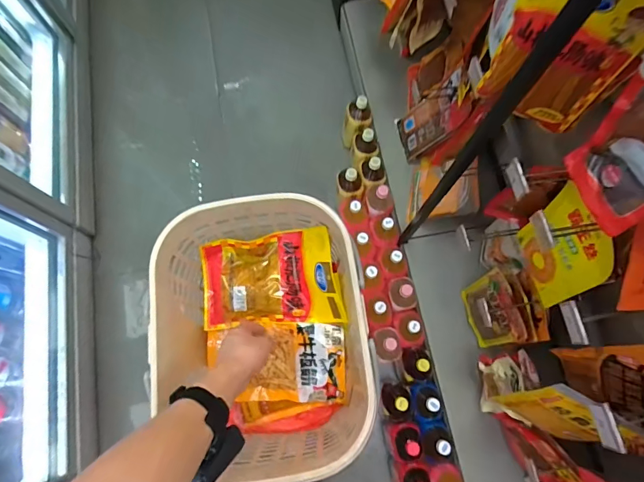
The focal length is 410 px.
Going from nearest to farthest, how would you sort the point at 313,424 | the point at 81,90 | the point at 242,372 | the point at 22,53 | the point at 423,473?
the point at 242,372 → the point at 313,424 → the point at 423,473 → the point at 22,53 → the point at 81,90

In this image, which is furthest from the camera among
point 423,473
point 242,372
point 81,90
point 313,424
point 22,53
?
point 81,90

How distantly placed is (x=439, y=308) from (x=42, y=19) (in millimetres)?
1474

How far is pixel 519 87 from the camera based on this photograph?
532mm

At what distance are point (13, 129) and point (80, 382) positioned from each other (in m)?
0.741

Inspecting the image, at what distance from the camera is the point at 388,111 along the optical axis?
53.10 inches

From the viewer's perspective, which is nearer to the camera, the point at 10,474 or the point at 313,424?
the point at 313,424

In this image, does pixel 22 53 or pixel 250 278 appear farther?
pixel 22 53

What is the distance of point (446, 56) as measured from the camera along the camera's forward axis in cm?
117.0

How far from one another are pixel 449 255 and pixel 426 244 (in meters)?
0.069

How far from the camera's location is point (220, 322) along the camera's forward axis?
2.376 ft

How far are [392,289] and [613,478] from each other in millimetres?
719

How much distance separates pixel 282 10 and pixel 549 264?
1.310m

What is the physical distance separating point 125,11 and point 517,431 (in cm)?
210.0

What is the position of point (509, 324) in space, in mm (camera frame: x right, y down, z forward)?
(428, 190, 934)

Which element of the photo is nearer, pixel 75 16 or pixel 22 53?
pixel 22 53

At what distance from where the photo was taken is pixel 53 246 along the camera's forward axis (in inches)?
44.75

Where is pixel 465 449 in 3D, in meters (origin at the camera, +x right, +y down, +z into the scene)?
(0.379, 0.552, 1.084)

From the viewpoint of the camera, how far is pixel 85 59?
1.423 metres

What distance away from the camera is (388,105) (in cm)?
134.3

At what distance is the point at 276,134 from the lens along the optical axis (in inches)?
61.60

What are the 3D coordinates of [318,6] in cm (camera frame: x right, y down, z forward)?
(-1.2, -87.7, 152.7)

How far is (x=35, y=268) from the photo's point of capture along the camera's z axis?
3.667 ft
